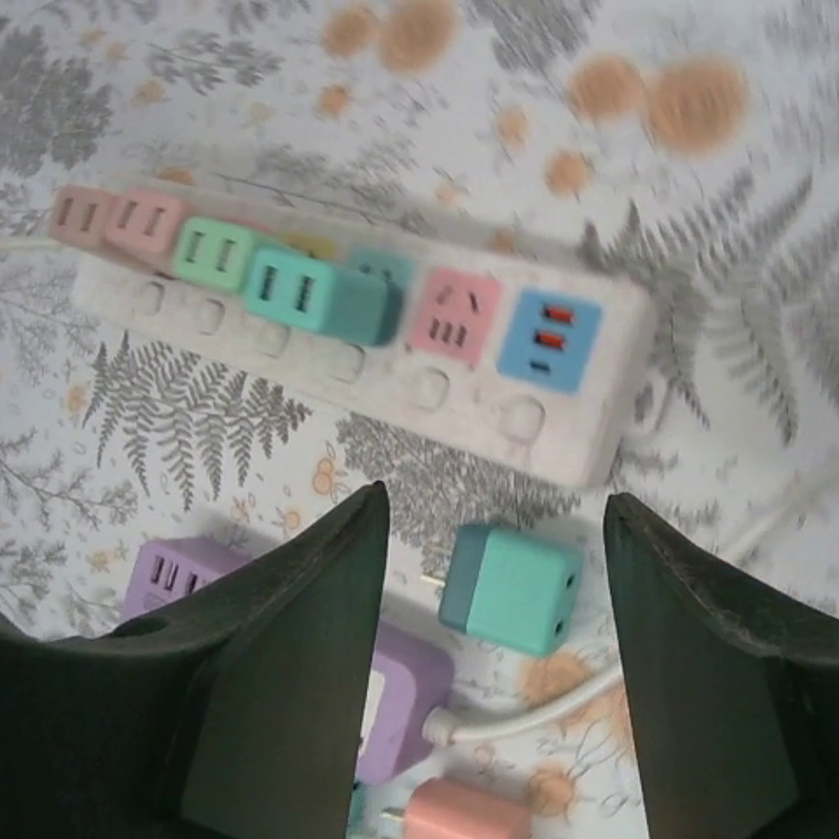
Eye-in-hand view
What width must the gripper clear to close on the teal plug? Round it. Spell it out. Five centimetres
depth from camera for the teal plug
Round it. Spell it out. Twenty-five centimetres
